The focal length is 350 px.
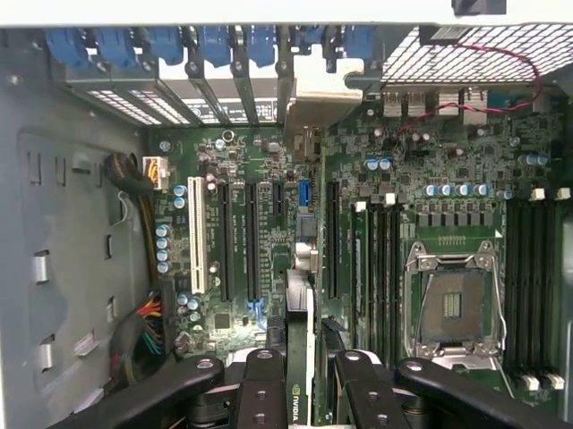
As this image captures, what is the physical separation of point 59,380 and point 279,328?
0.110 metres

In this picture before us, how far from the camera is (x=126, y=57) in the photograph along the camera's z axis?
147mm

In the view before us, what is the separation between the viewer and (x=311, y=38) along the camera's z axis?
0.496 feet

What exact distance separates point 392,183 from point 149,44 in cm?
19.2

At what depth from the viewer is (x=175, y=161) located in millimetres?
266

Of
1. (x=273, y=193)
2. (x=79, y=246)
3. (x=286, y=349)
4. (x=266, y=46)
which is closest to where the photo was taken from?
(x=286, y=349)

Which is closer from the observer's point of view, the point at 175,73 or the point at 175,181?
the point at 175,73

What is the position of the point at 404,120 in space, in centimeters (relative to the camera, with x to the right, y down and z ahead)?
(9.0, -7.5, 26.6)

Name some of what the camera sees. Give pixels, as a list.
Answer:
- gpu [297,404]

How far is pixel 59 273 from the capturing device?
0.535 ft

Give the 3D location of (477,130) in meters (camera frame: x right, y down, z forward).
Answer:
(0.144, -0.066, 0.262)

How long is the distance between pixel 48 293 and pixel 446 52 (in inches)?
8.80

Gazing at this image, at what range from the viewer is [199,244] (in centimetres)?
25.9

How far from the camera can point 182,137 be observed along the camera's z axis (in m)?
0.266

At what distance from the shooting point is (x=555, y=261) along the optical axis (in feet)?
0.921

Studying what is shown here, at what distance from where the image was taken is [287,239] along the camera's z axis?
0.273m

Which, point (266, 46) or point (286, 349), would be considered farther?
point (266, 46)

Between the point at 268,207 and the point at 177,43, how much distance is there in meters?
0.144
